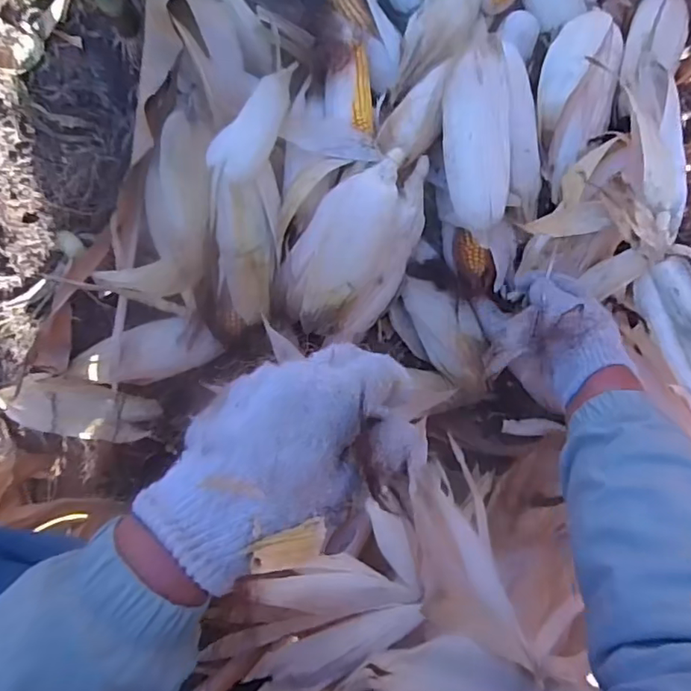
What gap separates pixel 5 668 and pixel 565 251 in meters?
0.59

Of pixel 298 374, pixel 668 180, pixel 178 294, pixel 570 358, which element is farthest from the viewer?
pixel 178 294

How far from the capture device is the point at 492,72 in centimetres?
59.1

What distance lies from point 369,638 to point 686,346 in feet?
1.43

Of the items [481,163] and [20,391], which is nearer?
[481,163]

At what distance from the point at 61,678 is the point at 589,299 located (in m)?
0.49

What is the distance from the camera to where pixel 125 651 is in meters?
0.24

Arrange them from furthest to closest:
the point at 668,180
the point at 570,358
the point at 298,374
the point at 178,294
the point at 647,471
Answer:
the point at 178,294, the point at 668,180, the point at 570,358, the point at 647,471, the point at 298,374

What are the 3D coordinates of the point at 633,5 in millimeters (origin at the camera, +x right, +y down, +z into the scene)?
(356, -420, 669)

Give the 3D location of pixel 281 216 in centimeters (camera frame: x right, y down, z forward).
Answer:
(-7.4, -14.9, 62.6)

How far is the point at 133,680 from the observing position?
0.792 feet

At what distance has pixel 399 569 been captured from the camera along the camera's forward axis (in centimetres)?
55.0

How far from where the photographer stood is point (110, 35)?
2.434 ft

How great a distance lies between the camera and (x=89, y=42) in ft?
2.45

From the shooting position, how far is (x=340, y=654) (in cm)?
50.9

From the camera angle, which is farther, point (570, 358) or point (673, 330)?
point (673, 330)

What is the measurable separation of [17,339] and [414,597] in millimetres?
629

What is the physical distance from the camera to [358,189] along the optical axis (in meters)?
0.59

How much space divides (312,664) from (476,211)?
0.49 meters

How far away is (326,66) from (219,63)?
12.9 cm

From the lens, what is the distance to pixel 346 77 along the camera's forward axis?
0.66 m

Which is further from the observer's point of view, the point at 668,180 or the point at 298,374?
the point at 668,180

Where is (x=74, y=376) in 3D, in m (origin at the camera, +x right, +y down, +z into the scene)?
(-0.340, 0.039, 0.681)
